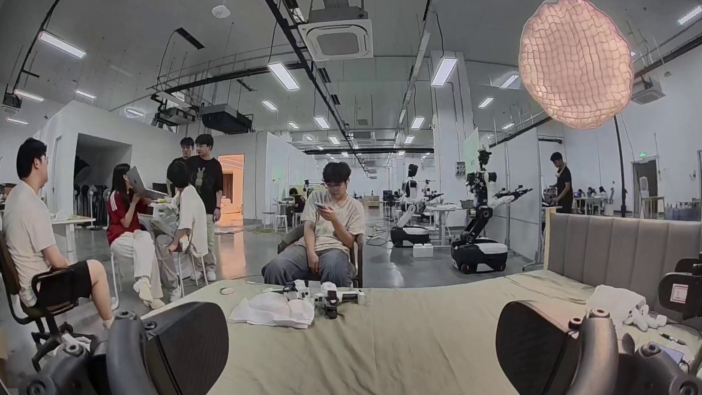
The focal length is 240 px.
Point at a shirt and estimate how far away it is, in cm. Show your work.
Position in the image: (351, 214)
Edge pixels: (302, 219), (364, 224)
Apparent size = √((364 - 302)² + (224 - 219)²) = 62 px
True size ≈ 47.9 cm
Distance = focal length · true size / apparent size = 240 · 47.9 / 62 = 185.4 cm
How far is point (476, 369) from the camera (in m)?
0.492
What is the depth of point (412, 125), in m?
7.692
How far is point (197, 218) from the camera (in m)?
1.884
